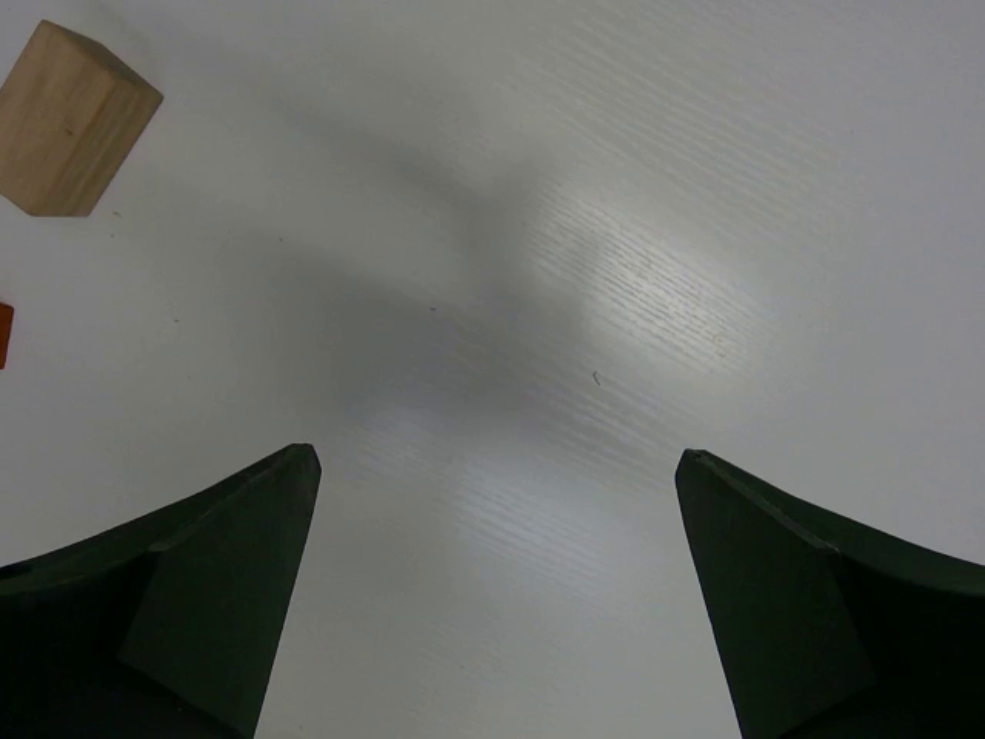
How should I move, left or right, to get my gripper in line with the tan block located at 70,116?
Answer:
left
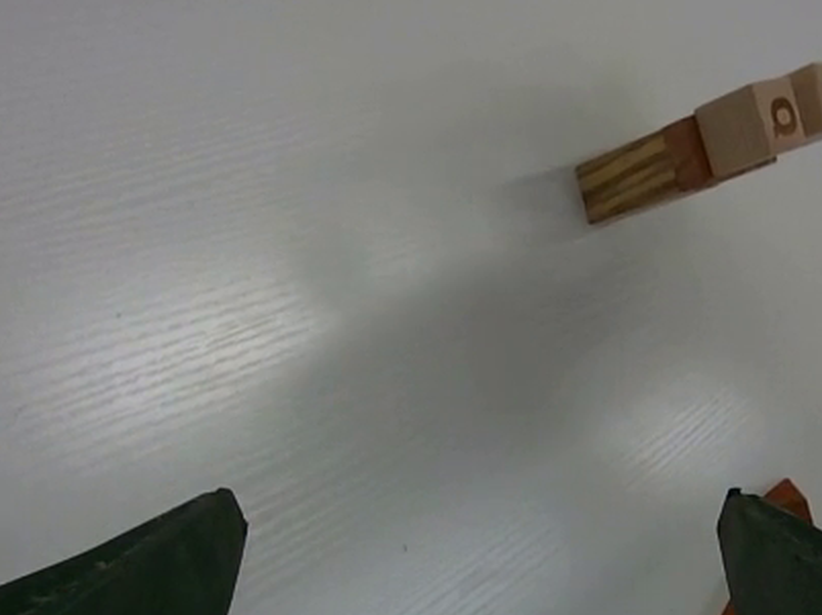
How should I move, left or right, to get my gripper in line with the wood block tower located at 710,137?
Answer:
right
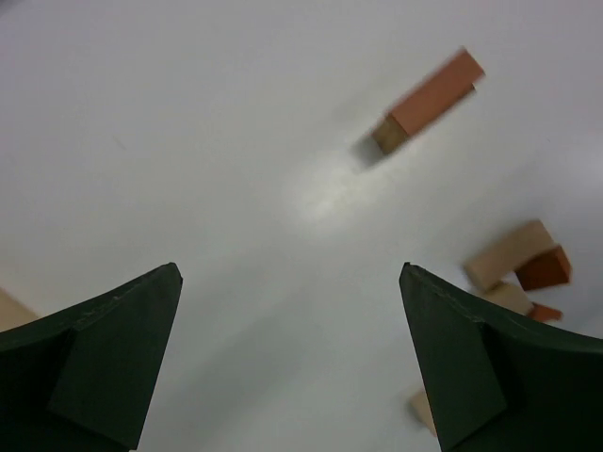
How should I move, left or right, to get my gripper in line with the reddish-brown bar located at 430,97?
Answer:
right
